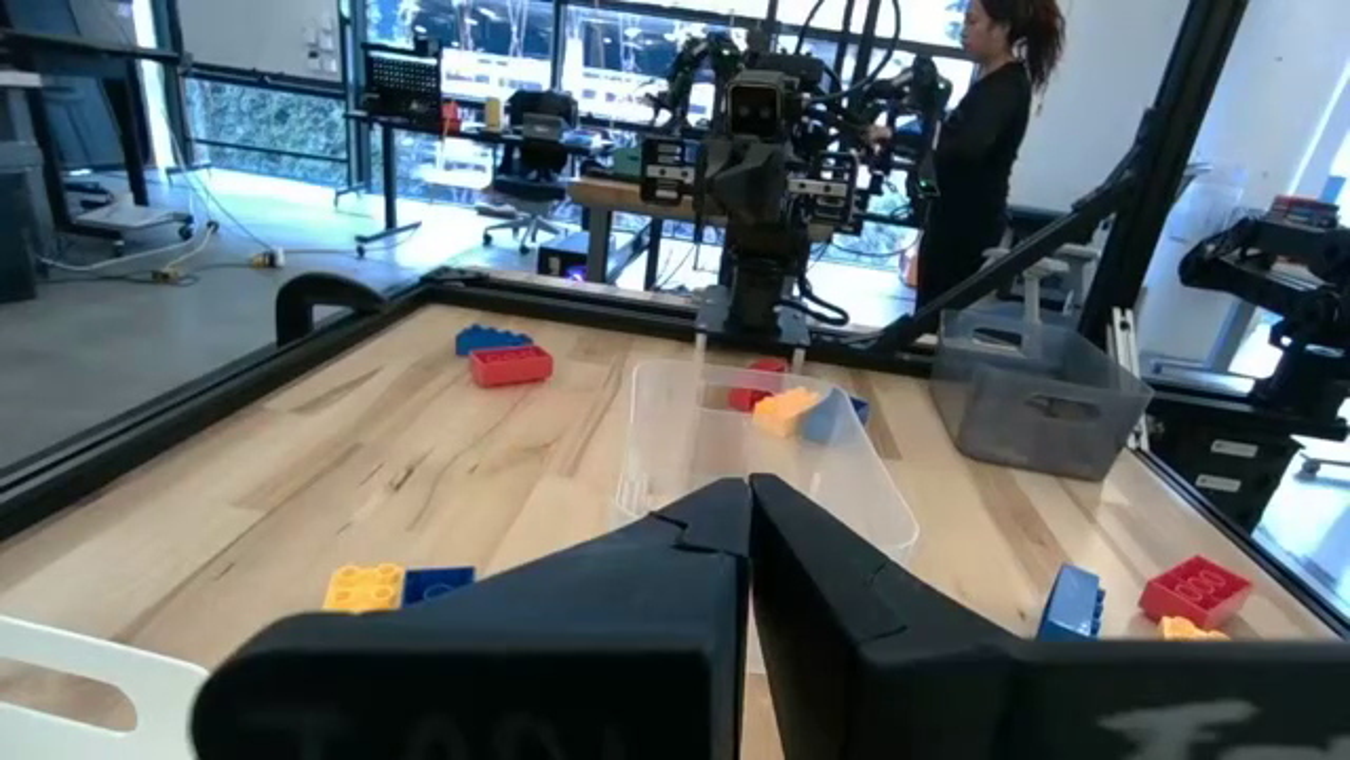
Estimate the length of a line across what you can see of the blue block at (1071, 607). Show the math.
Real size: about 2.9 cm
Endpoints: (1050, 601), (1100, 617)
Size in the image = sqrt((1100 - 1050)^2 + (617 - 601)^2) = 52 px
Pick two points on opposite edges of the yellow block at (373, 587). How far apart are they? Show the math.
Real size: about 3.3 cm
Endpoints: (328, 587), (401, 587)
Size in the image = 401 - 328 = 73 px
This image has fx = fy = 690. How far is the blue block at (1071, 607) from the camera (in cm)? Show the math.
Depth = focal length * real size / size in the image = 690 * 2.9 / 52 = 38.5 cm
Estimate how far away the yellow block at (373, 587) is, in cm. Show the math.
Depth = focal length * real size / size in the image = 690 * 3.3 / 73 = 31.2 cm
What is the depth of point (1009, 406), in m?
0.55
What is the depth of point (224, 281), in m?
3.28
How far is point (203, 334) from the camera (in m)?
2.68
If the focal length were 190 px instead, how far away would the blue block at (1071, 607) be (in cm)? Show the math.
Depth = focal length * real size / size in the image = 190 * 2.9 / 52 = 10.6 cm
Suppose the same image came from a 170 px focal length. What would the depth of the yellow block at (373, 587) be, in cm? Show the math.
Depth = focal length * real size / size in the image = 170 * 3.3 / 73 = 7.7 cm
